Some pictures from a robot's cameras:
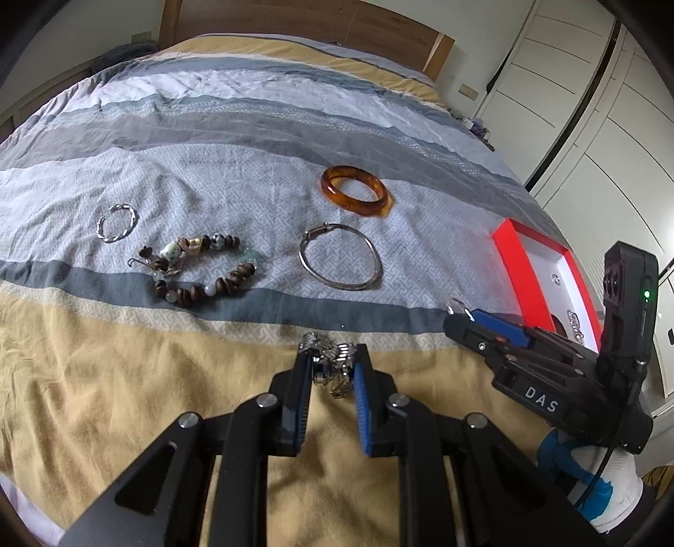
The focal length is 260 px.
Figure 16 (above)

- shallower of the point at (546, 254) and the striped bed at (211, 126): striped bed at (211, 126)
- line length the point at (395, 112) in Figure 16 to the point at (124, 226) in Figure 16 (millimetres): 689
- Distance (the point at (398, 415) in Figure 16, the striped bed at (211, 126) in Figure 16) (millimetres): 377
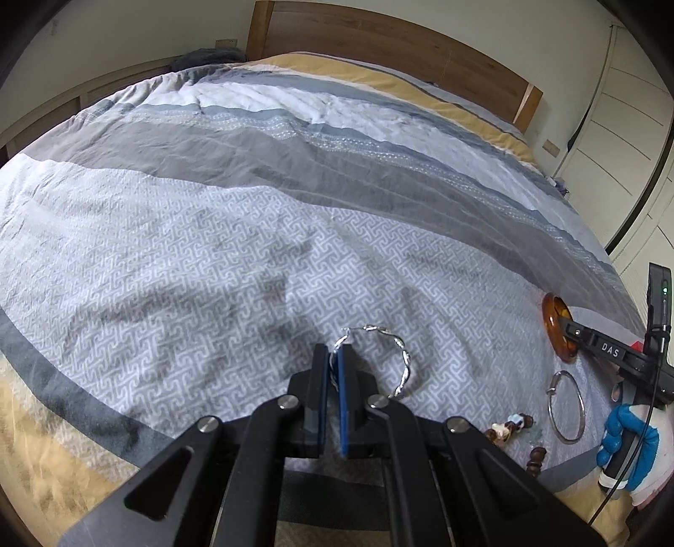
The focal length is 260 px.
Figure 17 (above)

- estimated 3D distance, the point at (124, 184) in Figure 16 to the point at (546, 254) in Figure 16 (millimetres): 596
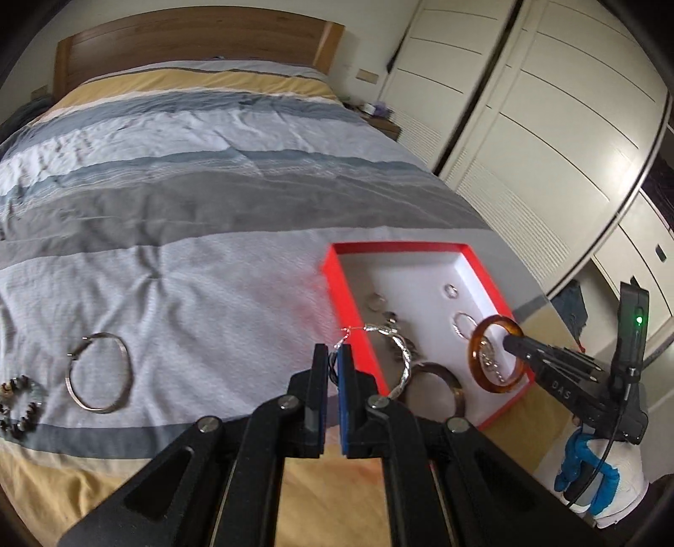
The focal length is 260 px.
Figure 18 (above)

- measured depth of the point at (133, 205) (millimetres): 245
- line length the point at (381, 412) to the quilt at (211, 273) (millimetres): 202
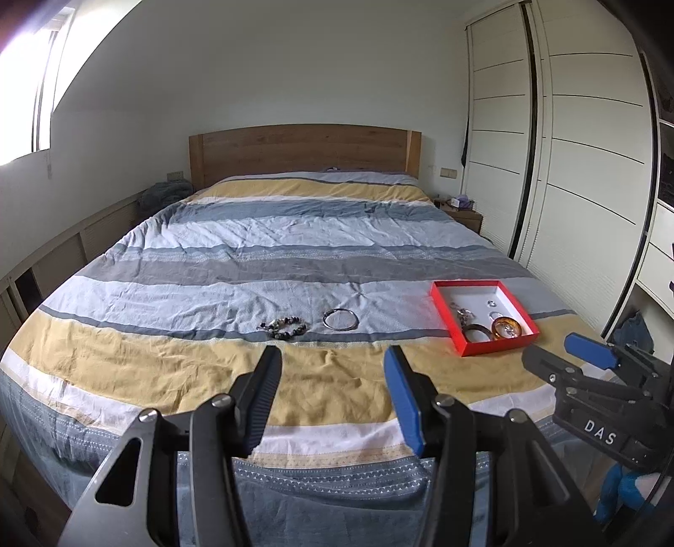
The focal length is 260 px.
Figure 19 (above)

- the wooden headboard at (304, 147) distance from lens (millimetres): 1759
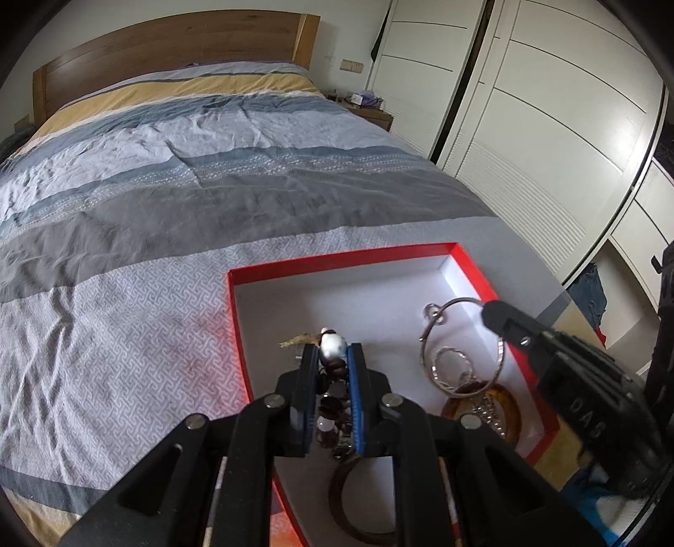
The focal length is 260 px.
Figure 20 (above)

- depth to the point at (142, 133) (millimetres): 412
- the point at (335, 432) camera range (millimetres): 128
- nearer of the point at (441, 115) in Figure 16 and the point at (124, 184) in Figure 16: point at (124, 184) in Figure 16
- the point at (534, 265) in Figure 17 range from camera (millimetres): 236
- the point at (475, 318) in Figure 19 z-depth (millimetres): 519
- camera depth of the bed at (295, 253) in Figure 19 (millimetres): 791
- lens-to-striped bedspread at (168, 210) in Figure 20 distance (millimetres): 237
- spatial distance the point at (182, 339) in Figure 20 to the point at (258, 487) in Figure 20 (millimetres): 144
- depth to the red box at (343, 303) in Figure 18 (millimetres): 218
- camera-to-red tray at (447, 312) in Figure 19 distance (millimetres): 495
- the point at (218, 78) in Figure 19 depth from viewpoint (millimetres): 1415
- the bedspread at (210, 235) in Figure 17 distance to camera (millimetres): 149
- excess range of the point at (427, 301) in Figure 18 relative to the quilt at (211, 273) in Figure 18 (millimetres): 64
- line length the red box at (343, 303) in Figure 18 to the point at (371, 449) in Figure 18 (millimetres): 159
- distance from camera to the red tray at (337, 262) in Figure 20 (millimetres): 189
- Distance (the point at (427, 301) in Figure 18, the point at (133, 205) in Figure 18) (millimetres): 384
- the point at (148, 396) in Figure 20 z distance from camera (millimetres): 122
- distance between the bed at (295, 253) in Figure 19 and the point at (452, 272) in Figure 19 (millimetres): 476
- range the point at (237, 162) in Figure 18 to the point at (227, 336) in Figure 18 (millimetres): 308
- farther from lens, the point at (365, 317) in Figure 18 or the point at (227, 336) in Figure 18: point at (365, 317) in Figure 18
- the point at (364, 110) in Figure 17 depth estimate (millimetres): 509
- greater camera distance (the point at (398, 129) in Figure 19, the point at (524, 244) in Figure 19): point at (398, 129) in Figure 19
